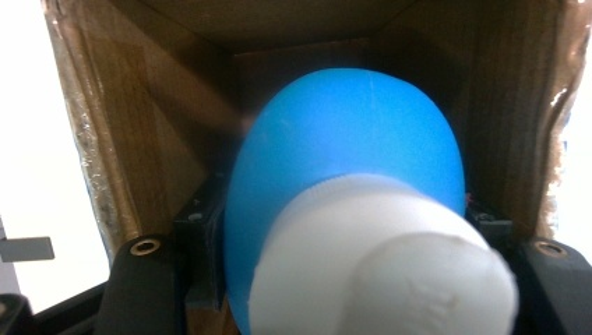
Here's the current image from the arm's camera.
In this image, the depth of the blue bottle at pixel x=345, y=168 is roughly 3.0 inches.
The distance between the lens and the spot at x=344, y=105 is 3.1 inches.
In camera coordinates, the spot at x=3, y=165 has a depth of 9.8 inches.
The estimated depth of the spot at x=173, y=265 from the camera is 2.7 inches.
The distance of the spot at x=161, y=275 from the blue bottle at pixel x=345, y=168 is about 1.9 inches.
Given the spot at x=545, y=141 and the spot at x=52, y=148, the farther one from the lens is the spot at x=52, y=148.
In camera coordinates, the spot at x=161, y=275 has a depth of 2.6 inches.
The spot at x=113, y=123 is at a depth of 2.6 inches.
